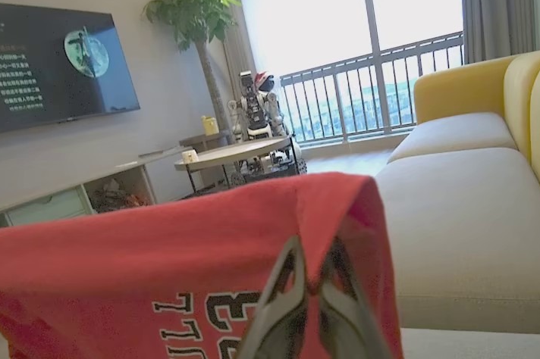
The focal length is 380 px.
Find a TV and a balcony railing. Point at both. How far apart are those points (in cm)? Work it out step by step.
TV: at (32, 68), depth ≈ 208.9 cm
Balcony railing: at (336, 108), depth ≈ 362.9 cm
Difference in the image plane ≈ 183.6 cm
Depth difference = 362.9 − 208.9 = 154.0 cm
Total distance = √(difference in the image plane² + depth difference²) = √(183.6² + 154.0²) = 239.6 cm
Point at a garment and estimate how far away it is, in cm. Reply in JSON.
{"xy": [151, 260], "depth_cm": 13.9}
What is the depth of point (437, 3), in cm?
303.2
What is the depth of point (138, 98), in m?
2.748
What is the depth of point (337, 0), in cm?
336.6
